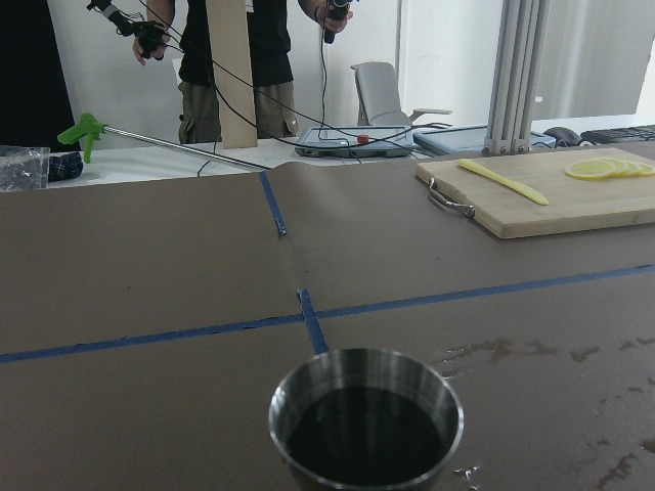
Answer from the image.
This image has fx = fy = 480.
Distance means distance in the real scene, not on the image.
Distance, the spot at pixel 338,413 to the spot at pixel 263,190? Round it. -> Approximately 52 centimetres
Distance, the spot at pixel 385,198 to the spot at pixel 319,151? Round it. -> Approximately 61 centimetres
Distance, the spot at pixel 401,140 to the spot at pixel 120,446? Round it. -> Approximately 105 centimetres
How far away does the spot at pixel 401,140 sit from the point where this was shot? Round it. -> Approximately 120 centimetres
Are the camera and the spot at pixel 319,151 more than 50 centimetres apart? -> Yes
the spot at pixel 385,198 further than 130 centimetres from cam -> No
